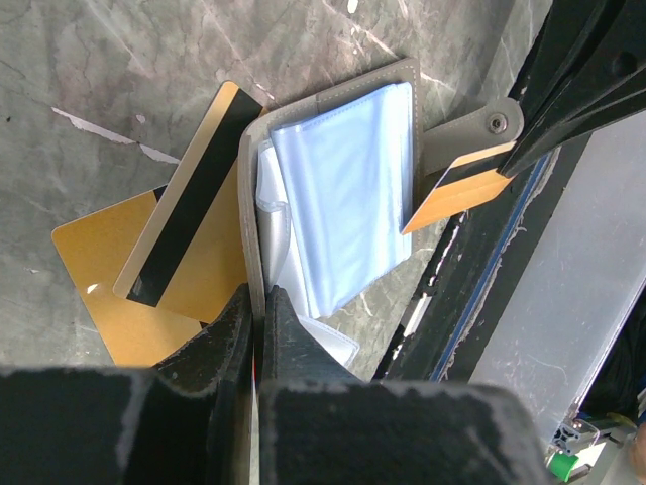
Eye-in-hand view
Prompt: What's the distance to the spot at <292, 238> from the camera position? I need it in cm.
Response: ~17.3 cm.

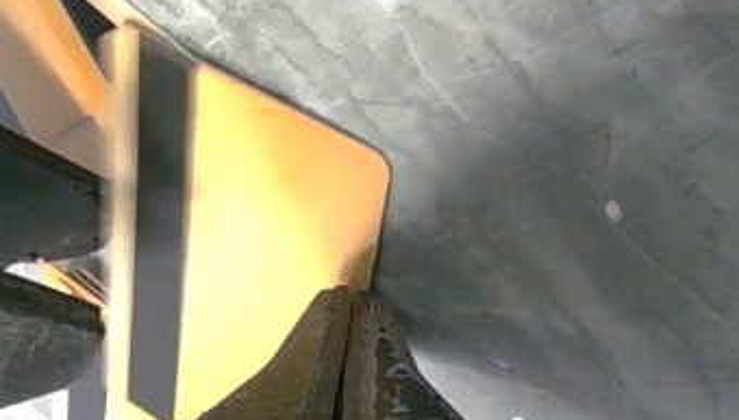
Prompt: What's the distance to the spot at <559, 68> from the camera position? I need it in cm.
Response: ~10.9 cm.

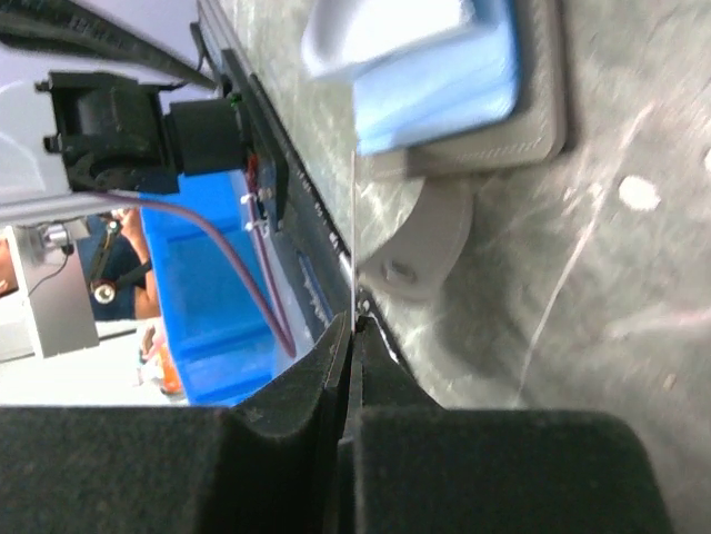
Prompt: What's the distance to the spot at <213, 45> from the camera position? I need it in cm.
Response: ~55.9 cm.

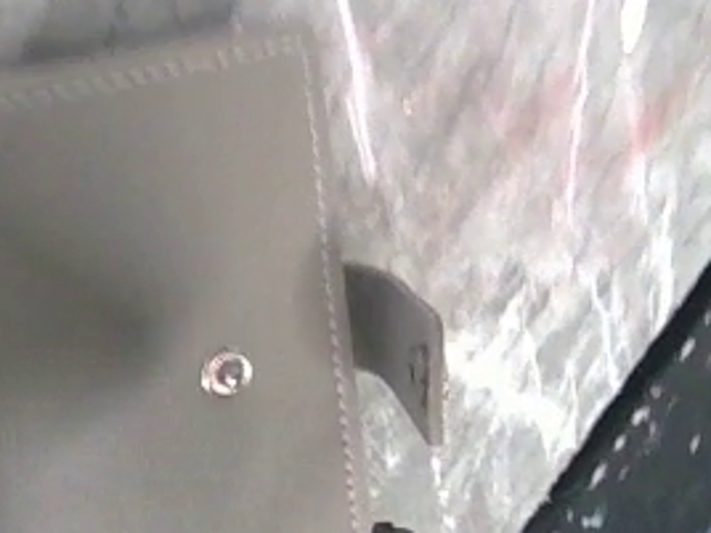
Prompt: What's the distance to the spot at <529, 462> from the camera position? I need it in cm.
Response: ~28.4 cm.

